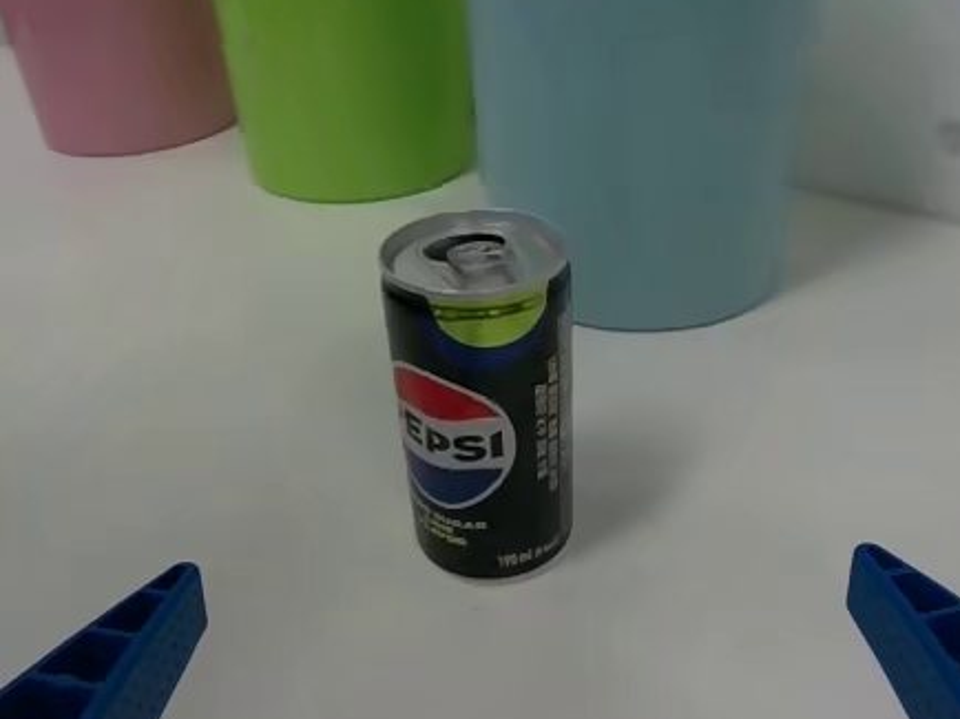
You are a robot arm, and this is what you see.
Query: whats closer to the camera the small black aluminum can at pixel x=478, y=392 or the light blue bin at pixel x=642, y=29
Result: The small black aluminum can.
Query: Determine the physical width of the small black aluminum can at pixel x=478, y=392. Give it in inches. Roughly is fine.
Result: About 2 inches.
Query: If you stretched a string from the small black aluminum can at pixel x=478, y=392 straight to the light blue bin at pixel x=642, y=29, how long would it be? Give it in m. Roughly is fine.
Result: About 0.17 meters.
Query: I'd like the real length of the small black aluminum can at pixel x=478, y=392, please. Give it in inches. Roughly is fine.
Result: About 4 inches.
